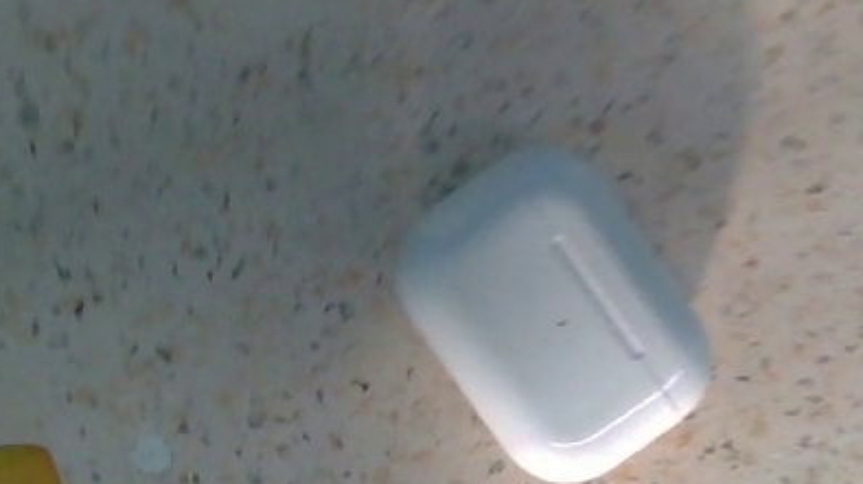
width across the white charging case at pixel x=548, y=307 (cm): 4.3
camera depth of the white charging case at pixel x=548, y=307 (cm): 15.2
